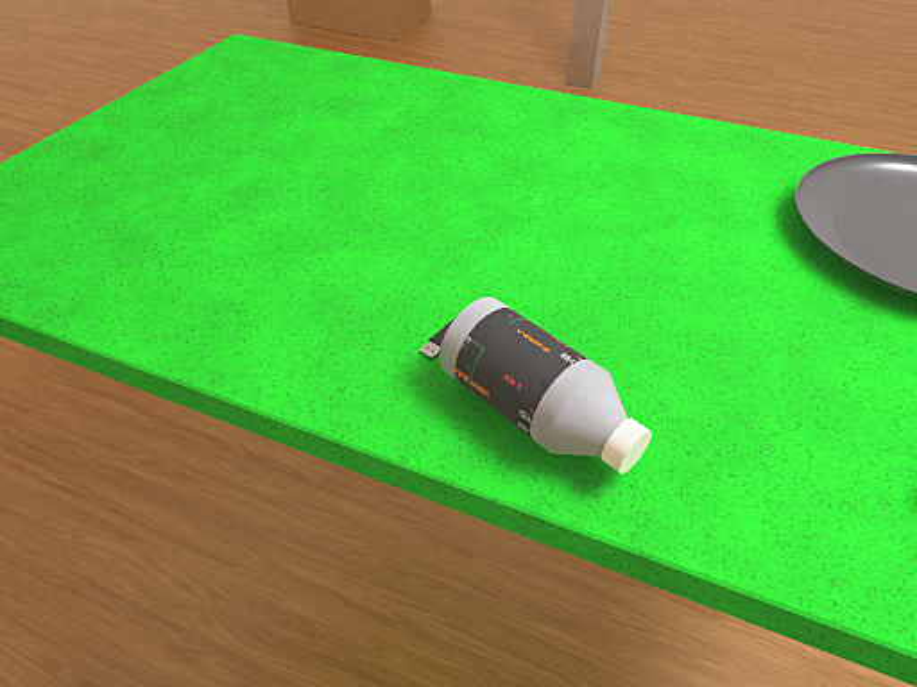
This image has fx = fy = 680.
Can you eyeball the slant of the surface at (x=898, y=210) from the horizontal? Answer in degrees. 0°
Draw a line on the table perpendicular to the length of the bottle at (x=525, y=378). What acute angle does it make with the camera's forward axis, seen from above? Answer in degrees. 46°
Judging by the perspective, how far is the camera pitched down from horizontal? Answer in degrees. 44°
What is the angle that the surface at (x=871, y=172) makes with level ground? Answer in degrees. 25°
